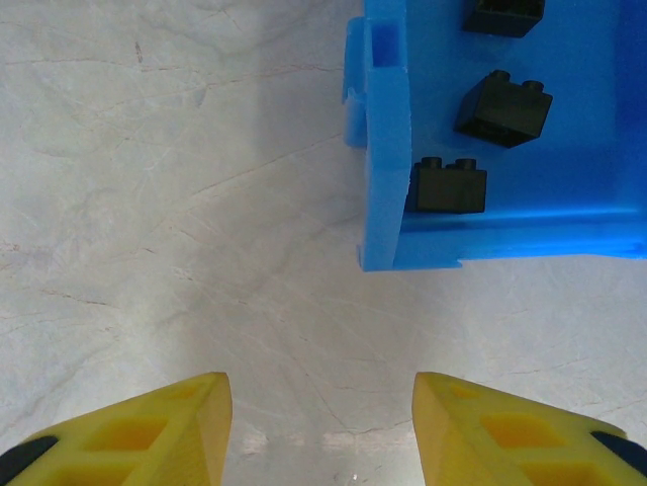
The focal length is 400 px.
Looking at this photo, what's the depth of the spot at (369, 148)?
Depth: 10.6 centimeters.
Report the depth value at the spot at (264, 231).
Roughly 21.7 centimeters.
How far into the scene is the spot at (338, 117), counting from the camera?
The camera is 21.2 centimeters from the spot at (338, 117).
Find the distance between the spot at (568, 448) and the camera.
Looks like 5.9 centimeters.
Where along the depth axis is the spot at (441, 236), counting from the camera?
16.0 centimeters, roughly.
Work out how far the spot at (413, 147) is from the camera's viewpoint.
Maybe 21.0 centimeters.
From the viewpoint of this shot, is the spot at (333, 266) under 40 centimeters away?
Yes
